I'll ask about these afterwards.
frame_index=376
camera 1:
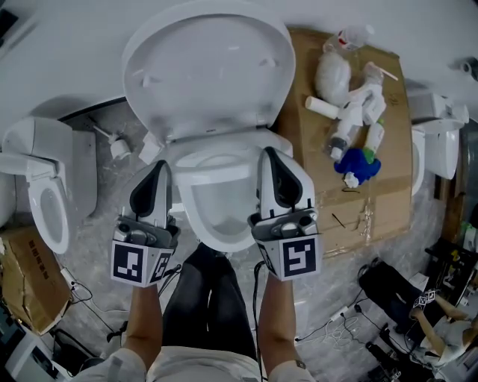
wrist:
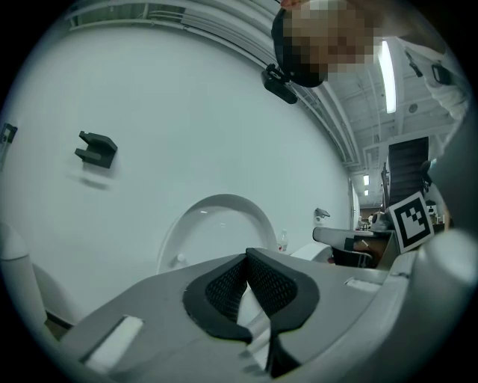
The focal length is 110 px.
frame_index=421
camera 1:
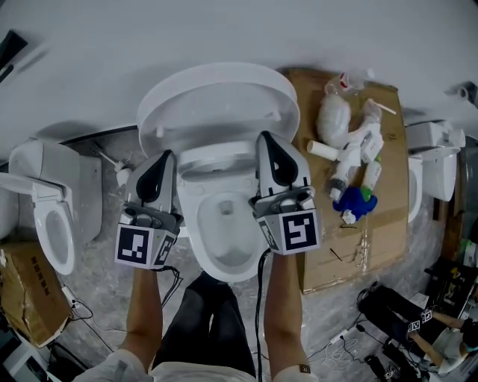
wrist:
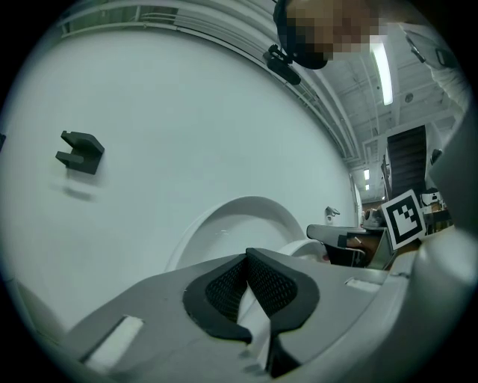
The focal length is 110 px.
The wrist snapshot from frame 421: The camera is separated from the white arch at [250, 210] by 22.2 centimetres.
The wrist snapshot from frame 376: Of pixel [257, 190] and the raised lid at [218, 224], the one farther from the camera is pixel [257, 190].
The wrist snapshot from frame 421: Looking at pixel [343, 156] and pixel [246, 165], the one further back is pixel [343, 156].
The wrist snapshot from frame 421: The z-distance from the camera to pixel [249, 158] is 52.1 centimetres.
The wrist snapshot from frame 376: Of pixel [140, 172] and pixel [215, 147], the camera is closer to pixel [140, 172].
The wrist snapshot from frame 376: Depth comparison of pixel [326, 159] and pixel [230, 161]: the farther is pixel [326, 159].
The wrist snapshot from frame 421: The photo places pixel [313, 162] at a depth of 97.7 centimetres.
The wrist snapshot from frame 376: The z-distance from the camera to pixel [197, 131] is 50.0 centimetres.
